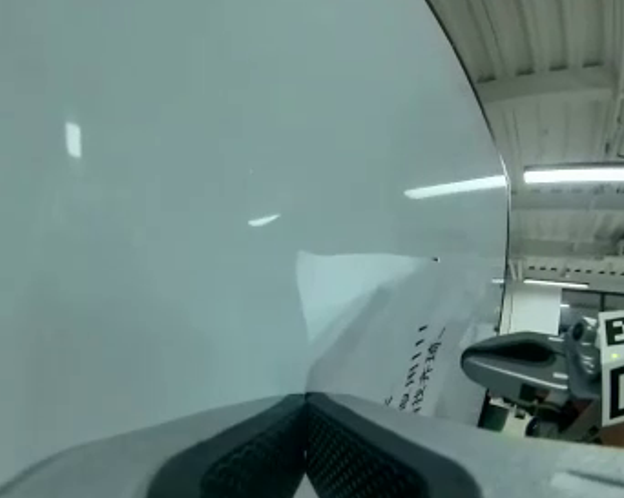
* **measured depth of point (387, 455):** 2.6 in
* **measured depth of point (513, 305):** 180.9 in
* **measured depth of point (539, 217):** 118.8 in
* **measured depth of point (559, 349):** 8.4 in
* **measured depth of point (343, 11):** 6.3 in
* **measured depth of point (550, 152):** 78.1 in
